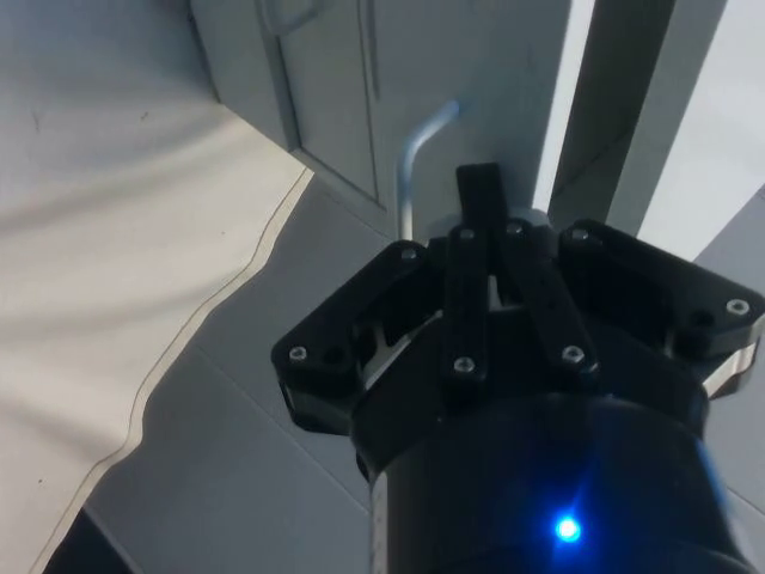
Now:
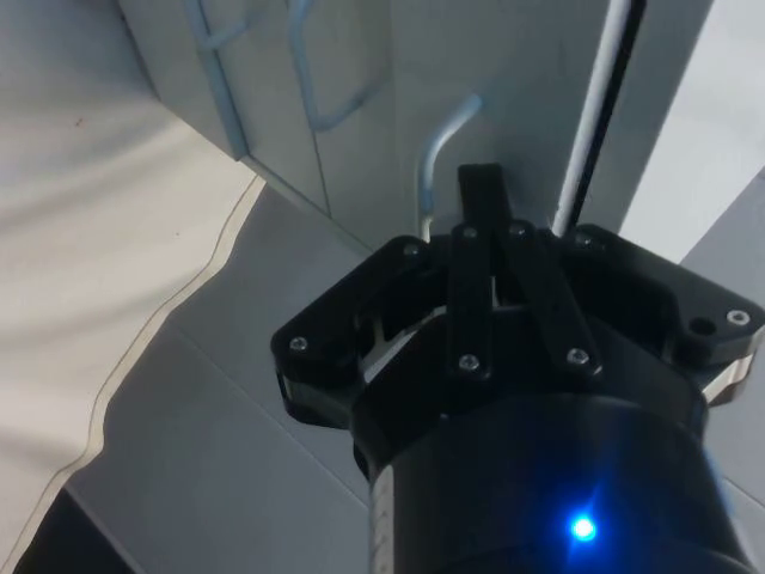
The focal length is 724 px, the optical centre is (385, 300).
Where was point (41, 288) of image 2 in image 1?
[97, 275]
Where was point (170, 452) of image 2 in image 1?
[189, 471]
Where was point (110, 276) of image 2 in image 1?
[159, 269]
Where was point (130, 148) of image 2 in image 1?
[187, 145]
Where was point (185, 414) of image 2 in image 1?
[206, 433]
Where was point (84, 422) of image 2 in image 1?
[125, 414]
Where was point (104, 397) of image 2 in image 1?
[145, 390]
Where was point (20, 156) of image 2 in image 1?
[90, 144]
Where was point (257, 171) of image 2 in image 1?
[307, 164]
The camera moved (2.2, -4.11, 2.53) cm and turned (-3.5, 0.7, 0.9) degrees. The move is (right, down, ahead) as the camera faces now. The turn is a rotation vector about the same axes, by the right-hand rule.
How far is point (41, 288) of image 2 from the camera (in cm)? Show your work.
In image 1: (97, 275)
Lens distortion: small
With the camera's turn undone = (97, 275) rotated by (3.5, -0.7, -0.9) degrees = (85, 235)
Shift in y = 235 − 288 = -53 px
Pixels from centre = 235 − 300 = -65 px
Depth = (focal length × move down − pixels from centre × move ahead) / shift = (724 × (-4.11) − (-65) × 2.53) / (-53) = (-2975.64 − (-164.45)) / (-53) = -2811.19 / (-53) = 53.0 cm
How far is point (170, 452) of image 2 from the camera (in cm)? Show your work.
In image 1: (189, 471)
Lens distortion: small
With the camera's turn undone = (189, 471) rotated by (3.5, -0.7, -0.9) degrees = (184, 428)
Shift in y = 428 − 452 = -24 px
Pixels from centre = 428 − 300 = 128 px
Depth = (focal length × move down − pixels from centre × move ahead) / shift = (724 × (-4.11) − 128 × 2.53) / (-24) = (-2975.64 − 323.84) / (-24) = -3299.48 / (-24) = 137.5 cm
